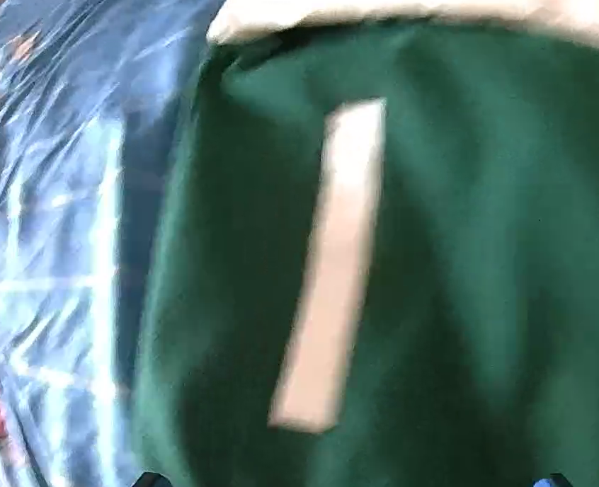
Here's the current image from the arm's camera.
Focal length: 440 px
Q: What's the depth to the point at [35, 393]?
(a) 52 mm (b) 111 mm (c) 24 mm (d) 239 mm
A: d
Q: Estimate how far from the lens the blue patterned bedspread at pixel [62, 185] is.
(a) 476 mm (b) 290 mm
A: b
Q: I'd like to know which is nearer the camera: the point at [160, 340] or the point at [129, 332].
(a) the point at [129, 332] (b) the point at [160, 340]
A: b
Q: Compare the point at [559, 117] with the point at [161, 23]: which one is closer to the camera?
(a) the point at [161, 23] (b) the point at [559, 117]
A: b
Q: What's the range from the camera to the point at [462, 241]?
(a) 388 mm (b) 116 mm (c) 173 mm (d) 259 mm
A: c
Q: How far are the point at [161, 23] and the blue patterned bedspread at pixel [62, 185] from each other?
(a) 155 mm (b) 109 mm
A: a
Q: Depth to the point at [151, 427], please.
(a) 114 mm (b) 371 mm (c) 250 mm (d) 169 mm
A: d
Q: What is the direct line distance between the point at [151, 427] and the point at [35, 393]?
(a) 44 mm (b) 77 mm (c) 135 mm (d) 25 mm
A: c
